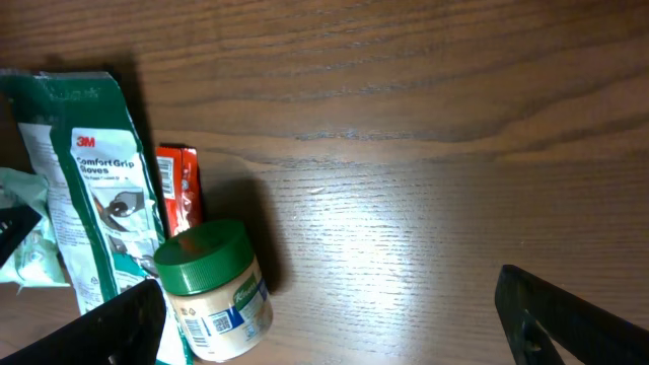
In a per-half count of items, which half's total, right or left, does the package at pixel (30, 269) add to? left
Towing the package and the jar away from the lens together, is the jar the trailing one? yes
If the robot shifts sideways to the camera's left, does it go away from or toward the package? toward
Relative to the gripper in the camera image, which side does the jar leave unoccupied, right or left? right
